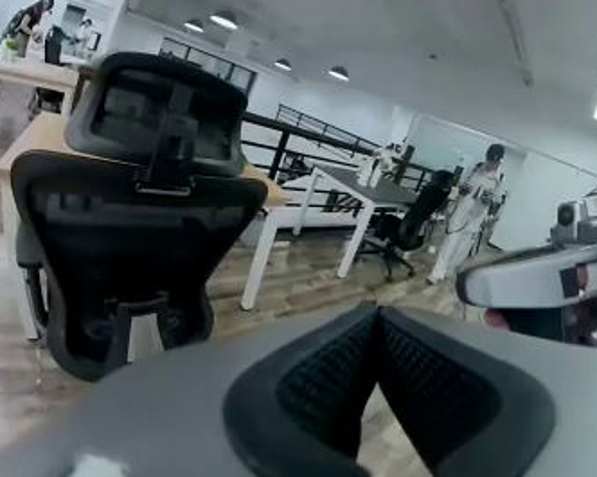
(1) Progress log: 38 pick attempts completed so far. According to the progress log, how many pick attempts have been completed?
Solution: The log says 38 pick attempts have been completed.
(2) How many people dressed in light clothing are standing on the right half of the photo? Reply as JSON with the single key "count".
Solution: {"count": 1}
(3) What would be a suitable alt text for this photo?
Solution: A tilted wrist-camera view of a bright office with desks, black mesh chairs and a person standing in the background.
(4) What depth would a depth sensor at the camera report for the surface at (326, 254)?
Solution: about 2.69 metres
(5) Which object, the black high-backed office chair located at (135, 213) or the surface at (326, 245), has more distance to the camera?
Solution: the surface at (326, 245)
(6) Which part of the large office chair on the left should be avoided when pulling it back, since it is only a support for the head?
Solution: The headrest
